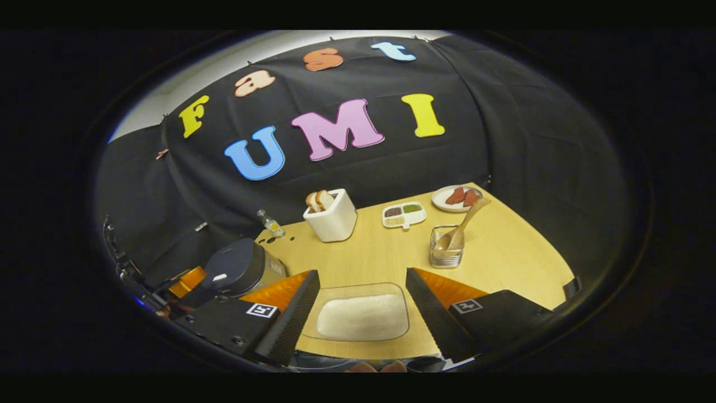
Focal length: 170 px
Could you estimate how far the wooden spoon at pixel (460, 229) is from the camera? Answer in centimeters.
32.5 centimeters
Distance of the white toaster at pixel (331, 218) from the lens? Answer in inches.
21.3 inches
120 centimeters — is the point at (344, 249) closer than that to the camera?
yep
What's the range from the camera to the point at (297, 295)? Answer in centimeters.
9.8 centimeters
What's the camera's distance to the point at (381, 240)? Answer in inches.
21.5 inches
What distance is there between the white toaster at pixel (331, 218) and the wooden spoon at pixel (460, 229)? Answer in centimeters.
38.1 centimeters
